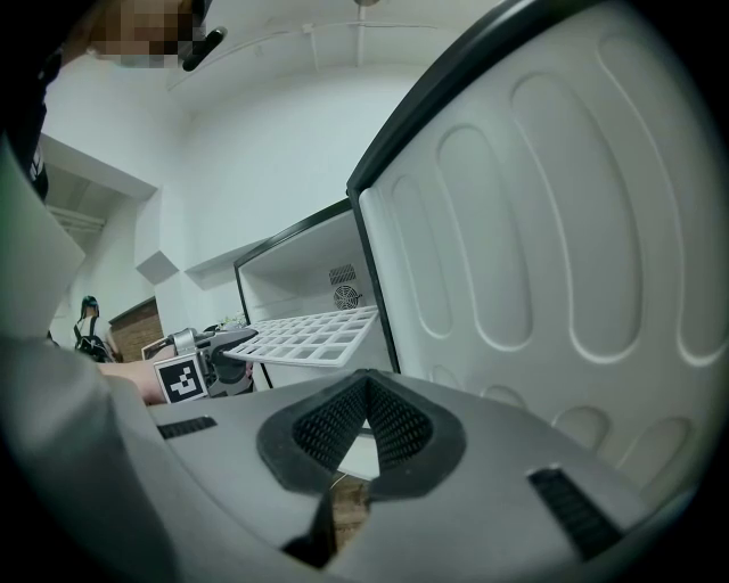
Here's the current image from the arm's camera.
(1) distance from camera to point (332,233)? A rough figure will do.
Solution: approx. 0.32 meters
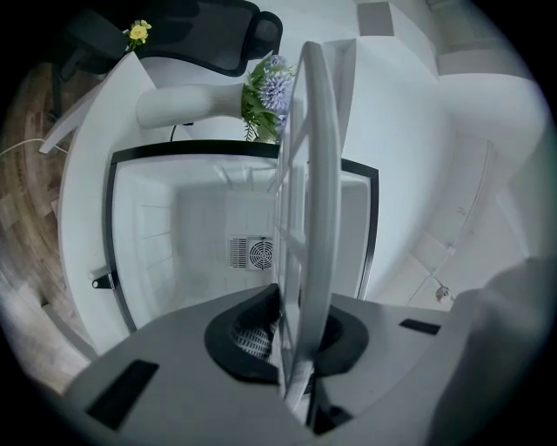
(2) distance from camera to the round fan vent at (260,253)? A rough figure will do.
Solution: approx. 0.36 meters
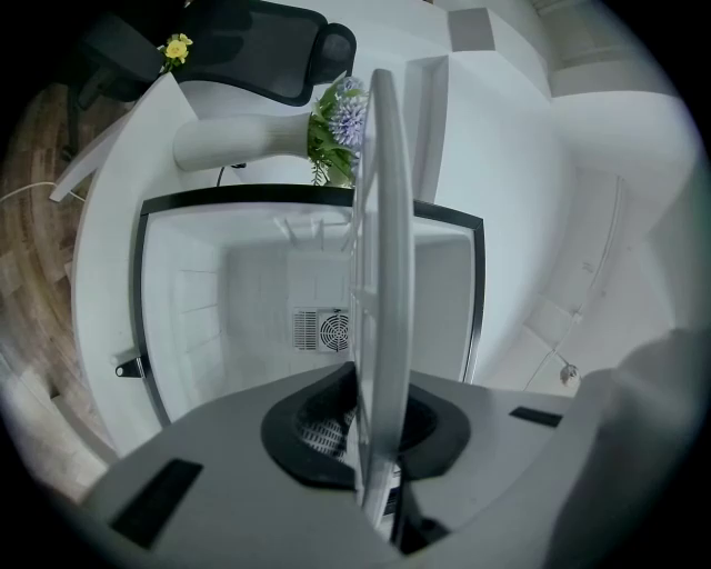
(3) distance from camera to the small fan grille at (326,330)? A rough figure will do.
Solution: approx. 0.35 meters
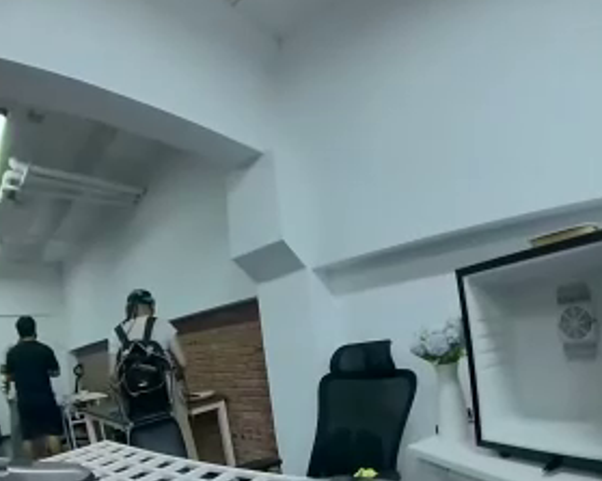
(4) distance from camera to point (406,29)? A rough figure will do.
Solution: approx. 1.56 meters
